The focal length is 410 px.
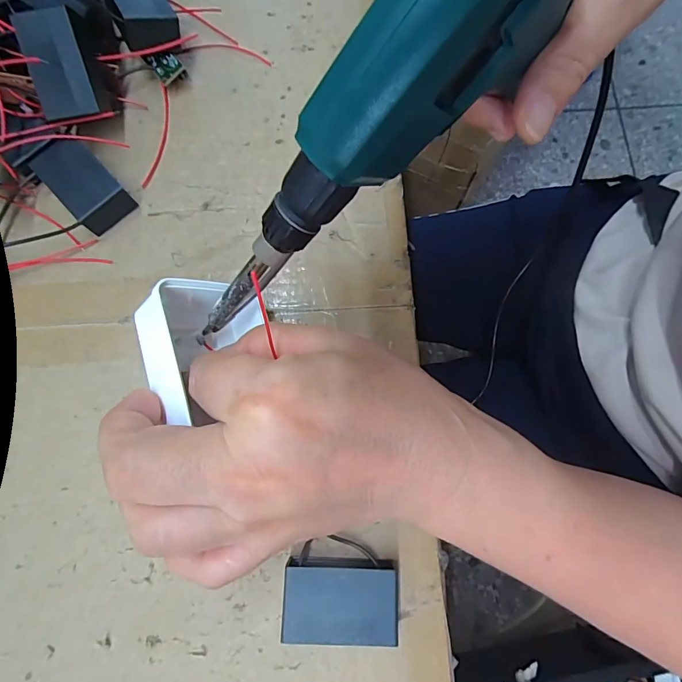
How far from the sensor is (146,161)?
0.778 feet

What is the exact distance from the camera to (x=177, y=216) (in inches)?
9.00

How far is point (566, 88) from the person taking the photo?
0.148m

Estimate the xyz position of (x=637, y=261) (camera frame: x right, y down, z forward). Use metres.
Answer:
(0.210, -0.056, 0.288)

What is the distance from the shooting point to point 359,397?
132 mm

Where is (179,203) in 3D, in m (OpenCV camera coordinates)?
(-0.091, -0.078, 0.230)

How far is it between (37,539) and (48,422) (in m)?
0.054

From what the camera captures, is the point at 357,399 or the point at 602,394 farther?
the point at 602,394

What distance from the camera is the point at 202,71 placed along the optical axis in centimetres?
25.1

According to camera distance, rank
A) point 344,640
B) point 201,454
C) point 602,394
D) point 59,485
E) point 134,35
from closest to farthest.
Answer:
point 201,454, point 344,640, point 59,485, point 134,35, point 602,394

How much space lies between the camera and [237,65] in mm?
251

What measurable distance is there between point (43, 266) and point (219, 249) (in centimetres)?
9.4

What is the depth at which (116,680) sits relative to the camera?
0.178 meters

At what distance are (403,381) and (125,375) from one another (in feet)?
0.476

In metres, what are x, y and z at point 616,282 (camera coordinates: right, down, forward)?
(0.198, -0.042, 0.293)

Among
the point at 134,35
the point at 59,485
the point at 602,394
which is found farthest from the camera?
the point at 602,394

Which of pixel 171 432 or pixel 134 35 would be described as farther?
pixel 134 35

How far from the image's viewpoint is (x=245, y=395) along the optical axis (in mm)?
127

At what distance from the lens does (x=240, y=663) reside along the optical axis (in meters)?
0.179

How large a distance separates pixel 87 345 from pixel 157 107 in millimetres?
148

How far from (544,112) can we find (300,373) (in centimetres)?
13.0

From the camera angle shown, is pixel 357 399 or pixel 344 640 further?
pixel 344 640

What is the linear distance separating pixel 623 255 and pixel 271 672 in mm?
338
